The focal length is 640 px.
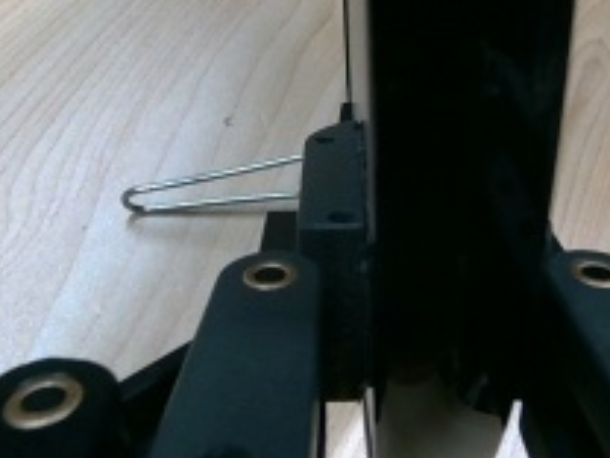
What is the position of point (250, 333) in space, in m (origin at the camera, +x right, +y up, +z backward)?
(-0.006, -0.011, -0.068)

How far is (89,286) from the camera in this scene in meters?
0.197

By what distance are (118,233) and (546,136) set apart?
166mm

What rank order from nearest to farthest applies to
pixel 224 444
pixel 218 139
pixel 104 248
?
1. pixel 224 444
2. pixel 104 248
3. pixel 218 139

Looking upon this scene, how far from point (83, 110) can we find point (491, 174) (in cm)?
19.3

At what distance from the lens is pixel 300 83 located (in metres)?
0.244

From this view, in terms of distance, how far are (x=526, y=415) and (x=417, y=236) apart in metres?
0.031

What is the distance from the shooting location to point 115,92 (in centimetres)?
23.3

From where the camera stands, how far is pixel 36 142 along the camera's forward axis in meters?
0.219

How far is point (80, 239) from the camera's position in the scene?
0.669 feet

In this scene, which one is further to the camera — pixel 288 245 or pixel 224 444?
pixel 288 245

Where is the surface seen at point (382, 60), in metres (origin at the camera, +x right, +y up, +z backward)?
(0.007, 0.016, -0.059)

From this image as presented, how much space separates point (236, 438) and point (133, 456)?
0.054 ft

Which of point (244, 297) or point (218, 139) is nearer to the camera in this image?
point (244, 297)

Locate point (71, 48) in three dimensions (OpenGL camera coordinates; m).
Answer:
(-0.087, 0.067, -0.240)

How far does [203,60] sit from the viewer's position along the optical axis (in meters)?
0.245

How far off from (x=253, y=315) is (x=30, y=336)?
0.139m

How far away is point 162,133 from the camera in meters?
0.227

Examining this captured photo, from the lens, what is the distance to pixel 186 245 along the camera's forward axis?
0.679 feet

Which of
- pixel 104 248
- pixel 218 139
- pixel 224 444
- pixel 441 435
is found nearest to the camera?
pixel 224 444

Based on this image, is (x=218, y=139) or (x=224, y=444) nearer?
(x=224, y=444)

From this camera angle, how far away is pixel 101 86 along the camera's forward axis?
0.766 ft
